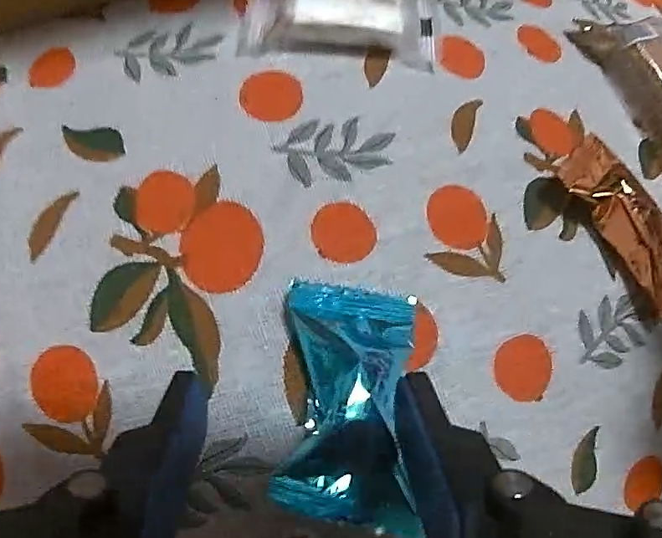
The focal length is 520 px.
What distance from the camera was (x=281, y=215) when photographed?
0.152 meters

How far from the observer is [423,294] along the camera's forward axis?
15.1cm

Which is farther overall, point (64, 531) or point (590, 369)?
point (590, 369)

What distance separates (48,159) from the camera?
14.6 cm

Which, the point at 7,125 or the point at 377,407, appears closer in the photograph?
the point at 377,407

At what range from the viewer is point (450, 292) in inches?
6.01

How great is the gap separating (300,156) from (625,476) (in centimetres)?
15.3

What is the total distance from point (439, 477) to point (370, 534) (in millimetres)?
59

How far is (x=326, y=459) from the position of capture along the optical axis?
117 millimetres

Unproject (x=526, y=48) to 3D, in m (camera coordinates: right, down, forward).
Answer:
(0.082, -0.090, 0.188)

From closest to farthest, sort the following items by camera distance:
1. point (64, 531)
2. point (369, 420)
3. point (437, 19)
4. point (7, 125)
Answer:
1. point (64, 531)
2. point (369, 420)
3. point (7, 125)
4. point (437, 19)

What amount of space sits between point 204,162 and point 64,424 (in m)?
0.089

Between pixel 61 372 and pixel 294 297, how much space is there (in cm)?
7.0

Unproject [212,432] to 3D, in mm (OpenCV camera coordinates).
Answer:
(-32, 44, 132)

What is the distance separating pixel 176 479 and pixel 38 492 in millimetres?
64

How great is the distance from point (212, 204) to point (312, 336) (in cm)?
5.0

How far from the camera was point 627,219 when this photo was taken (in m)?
0.155

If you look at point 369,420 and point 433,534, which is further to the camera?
point 369,420

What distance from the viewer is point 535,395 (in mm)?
147

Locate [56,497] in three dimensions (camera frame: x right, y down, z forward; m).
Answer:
(-0.045, 0.038, 0.070)

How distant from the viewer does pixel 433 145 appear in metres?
0.166

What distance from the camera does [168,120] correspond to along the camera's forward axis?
0.156 meters

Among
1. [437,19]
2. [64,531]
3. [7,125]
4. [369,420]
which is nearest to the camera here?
[64,531]
